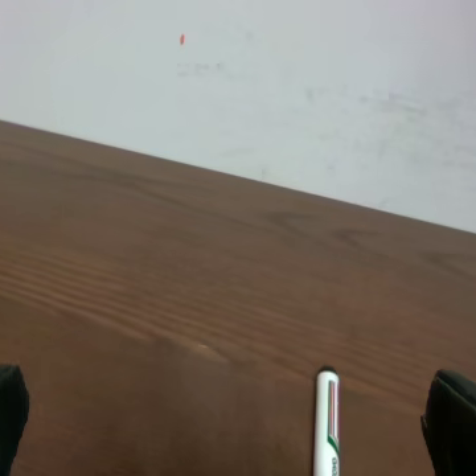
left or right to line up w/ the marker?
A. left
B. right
B. right

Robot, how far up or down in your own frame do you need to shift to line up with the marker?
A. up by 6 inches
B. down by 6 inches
B. down by 6 inches

